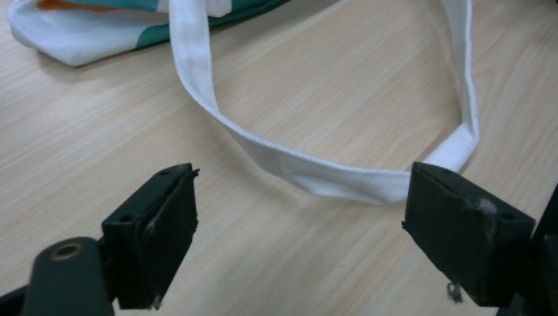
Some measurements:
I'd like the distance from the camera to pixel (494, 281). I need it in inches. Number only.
2.6
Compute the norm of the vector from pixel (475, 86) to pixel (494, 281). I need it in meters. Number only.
0.186
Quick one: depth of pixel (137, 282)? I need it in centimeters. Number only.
6.6
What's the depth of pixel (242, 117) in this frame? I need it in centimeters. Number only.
18.1
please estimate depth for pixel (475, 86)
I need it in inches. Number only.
8.1
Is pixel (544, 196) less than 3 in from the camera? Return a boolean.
False
